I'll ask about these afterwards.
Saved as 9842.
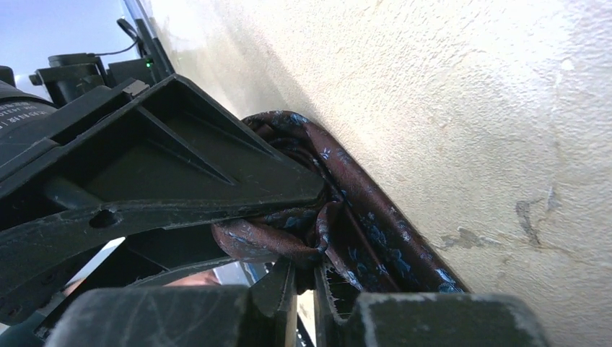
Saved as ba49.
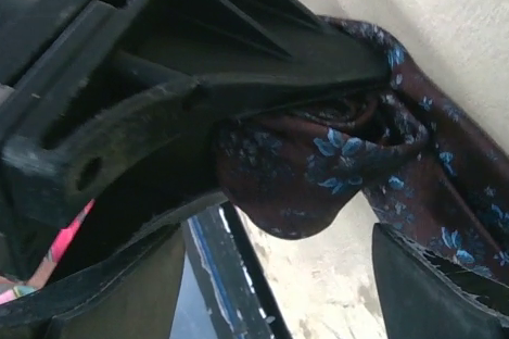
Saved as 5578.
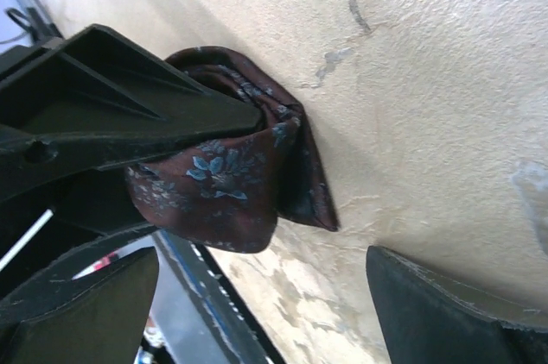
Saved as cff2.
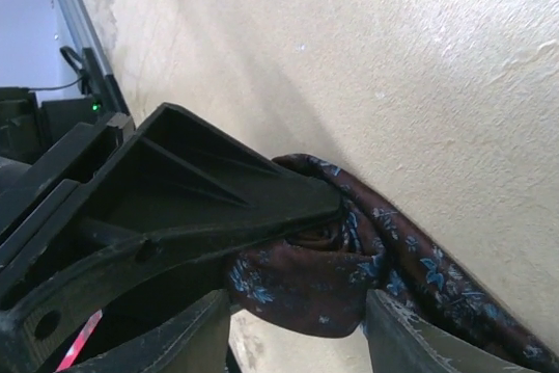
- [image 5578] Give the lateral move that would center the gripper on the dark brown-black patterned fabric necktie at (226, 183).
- Just about 1.2 centimetres to the left.
